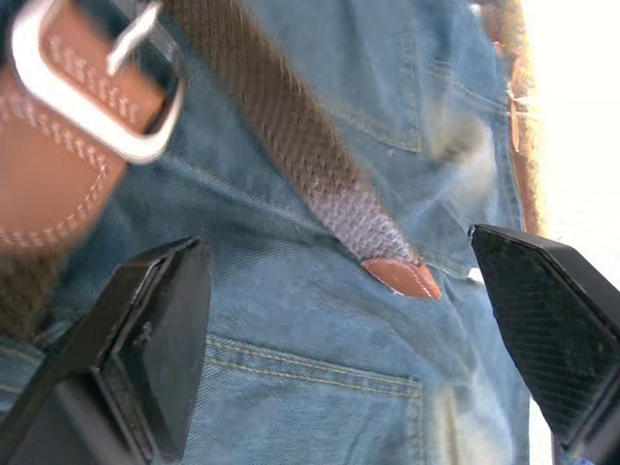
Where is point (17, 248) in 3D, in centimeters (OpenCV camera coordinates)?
(-6.4, 0.4, 8.2)

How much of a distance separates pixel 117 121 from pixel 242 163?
0.182 feet

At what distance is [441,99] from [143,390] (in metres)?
0.317

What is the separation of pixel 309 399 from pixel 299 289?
4.6 cm

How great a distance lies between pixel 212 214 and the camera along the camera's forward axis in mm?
135

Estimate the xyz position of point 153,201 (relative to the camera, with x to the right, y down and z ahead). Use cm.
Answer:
(-4.9, -0.8, 11.9)

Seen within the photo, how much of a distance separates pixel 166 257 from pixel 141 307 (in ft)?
0.050

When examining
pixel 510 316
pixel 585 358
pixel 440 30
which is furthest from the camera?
pixel 440 30

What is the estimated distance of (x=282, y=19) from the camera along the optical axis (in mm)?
187

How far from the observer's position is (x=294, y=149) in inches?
6.00

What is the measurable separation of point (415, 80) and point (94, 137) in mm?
247

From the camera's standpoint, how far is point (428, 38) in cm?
31.0

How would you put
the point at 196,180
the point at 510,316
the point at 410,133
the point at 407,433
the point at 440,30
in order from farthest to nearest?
the point at 440,30 → the point at 410,133 → the point at 407,433 → the point at 196,180 → the point at 510,316

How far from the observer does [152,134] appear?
10.8 cm

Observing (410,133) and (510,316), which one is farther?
(410,133)

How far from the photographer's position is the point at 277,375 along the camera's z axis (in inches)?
5.83

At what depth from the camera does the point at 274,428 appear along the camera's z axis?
144 millimetres

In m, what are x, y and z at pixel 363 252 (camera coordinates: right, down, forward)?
(0.026, 0.011, 0.177)

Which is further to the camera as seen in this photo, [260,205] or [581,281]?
[260,205]

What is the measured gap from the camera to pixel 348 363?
175mm

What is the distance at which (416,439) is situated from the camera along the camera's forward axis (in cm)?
20.9

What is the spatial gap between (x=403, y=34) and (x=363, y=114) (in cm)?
10.2

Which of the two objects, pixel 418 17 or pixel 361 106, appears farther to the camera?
pixel 418 17
